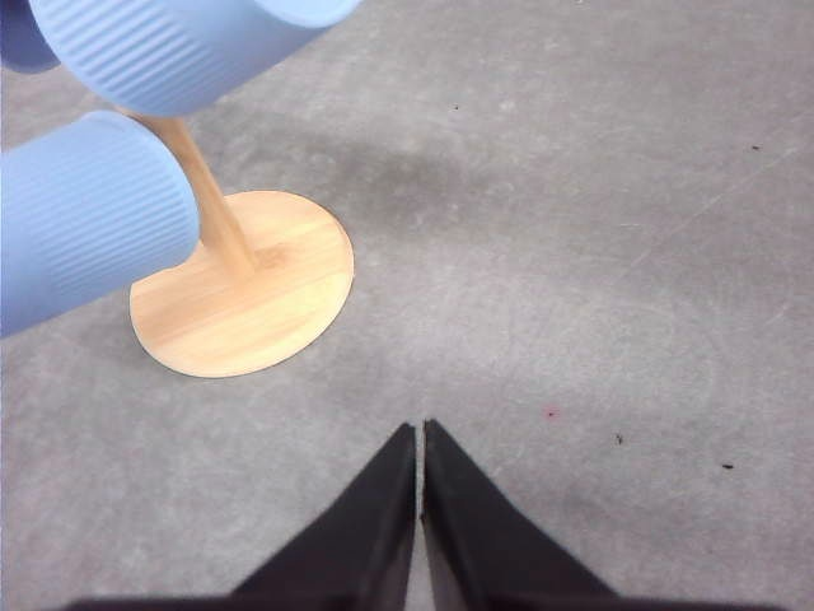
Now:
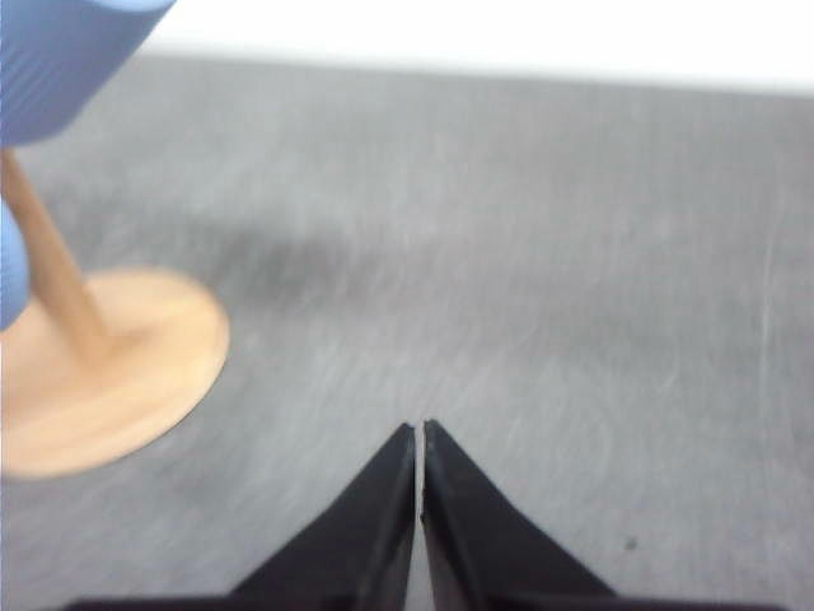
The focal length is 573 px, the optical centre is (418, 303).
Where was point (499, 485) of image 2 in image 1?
[607, 406]
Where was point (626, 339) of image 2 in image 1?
[739, 268]
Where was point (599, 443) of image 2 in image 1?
[705, 372]
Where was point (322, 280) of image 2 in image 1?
[435, 199]
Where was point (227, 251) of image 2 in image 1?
[342, 166]
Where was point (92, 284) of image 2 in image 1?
[229, 202]
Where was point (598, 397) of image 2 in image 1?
[706, 327]
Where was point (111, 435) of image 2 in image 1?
[268, 345]
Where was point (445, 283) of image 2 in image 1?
[556, 204]
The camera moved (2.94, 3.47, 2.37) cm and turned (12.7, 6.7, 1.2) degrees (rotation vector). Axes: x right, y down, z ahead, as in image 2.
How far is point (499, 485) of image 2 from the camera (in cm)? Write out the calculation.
In image 1: (607, 406)
Lens distortion: small
Without the rotation = (607, 406) rotated by (-12.7, -6.7, -1.2) degrees = (548, 536)
Shift in y = 536 − 485 = 51 px
Pixels from centre = 536 − 303 = 233 px
Depth = (focal length × move down − pixels from centre × move ahead) / shift = (573 × 3.47 − 233 × 2.37) / 51 = (1988.31 − 552.21) / 51 = 1436.1 / 51 = 28.2 cm
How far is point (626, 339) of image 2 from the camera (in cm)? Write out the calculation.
In image 1: (739, 268)
Lens distortion: small
Without the rotation = (739, 268) rotated by (-12.7, -6.7, -1.2) degrees = (659, 389)
Shift in y = 389 − 339 = 50 px
Pixels from centre = 389 − 303 = 86 px
Depth = (focal length × move down − pixels from centre × move ahead) / shift = (573 × 3.47 − 86 × 2.37) / 50 = (1988.31 − 203.82) / 50 = 1784.49 / 50 = 35.7 cm
